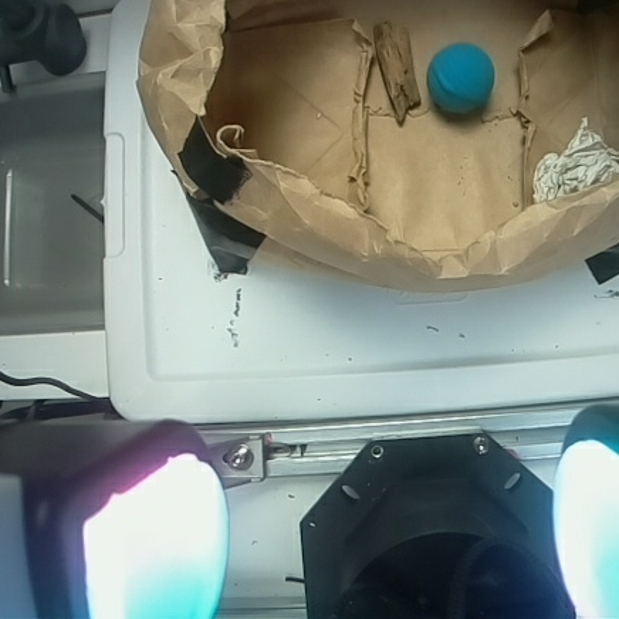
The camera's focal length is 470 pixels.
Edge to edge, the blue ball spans 3.9 cm.
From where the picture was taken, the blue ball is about 27.2 cm away.
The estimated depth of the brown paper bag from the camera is 31.0 cm.
